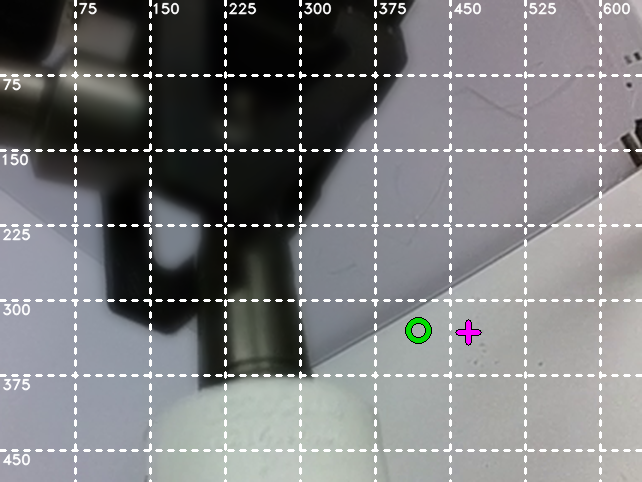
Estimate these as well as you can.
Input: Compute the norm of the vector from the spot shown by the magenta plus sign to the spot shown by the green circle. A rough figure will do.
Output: ~98 mm
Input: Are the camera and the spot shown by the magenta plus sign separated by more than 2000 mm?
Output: nope
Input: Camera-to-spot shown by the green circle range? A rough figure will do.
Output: ~813 mm
